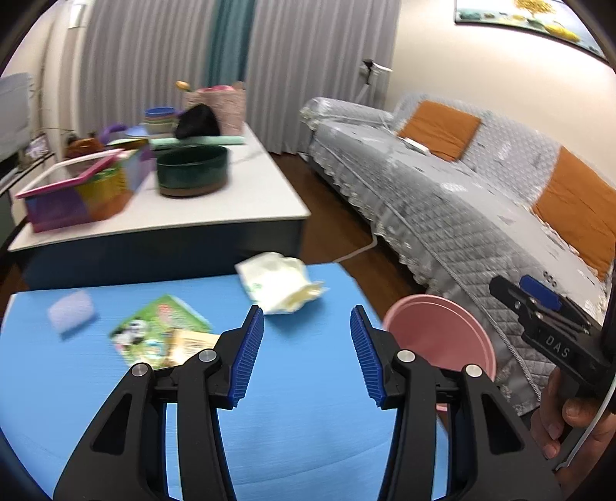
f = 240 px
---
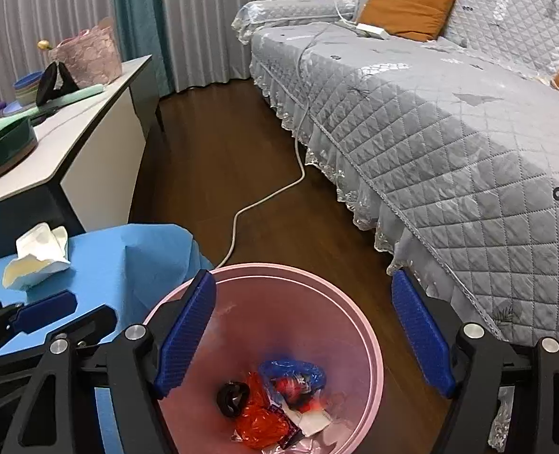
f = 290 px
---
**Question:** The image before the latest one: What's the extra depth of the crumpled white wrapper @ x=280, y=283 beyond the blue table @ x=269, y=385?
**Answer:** 113mm.

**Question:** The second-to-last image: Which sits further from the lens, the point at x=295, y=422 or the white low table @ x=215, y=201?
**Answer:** The white low table @ x=215, y=201 is further.

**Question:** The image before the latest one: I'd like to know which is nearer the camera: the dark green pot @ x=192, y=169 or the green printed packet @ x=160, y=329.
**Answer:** Pretty sure it's the green printed packet.

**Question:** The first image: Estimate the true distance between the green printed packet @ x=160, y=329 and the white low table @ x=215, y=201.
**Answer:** Looks like 206mm.

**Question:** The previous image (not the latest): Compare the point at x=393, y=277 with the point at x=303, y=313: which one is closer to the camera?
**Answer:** It's the point at x=303, y=313.

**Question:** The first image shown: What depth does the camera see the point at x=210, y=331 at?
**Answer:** The point at x=210, y=331 sits about 274mm away.

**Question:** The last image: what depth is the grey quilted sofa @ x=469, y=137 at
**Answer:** Its depth is about 295mm.

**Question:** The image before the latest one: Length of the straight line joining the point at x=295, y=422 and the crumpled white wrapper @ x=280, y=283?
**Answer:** Close to 198mm.

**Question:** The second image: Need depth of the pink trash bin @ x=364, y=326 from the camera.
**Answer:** The pink trash bin @ x=364, y=326 sits about 265mm away.

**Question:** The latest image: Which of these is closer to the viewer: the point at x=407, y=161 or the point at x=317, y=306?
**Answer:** It's the point at x=317, y=306.

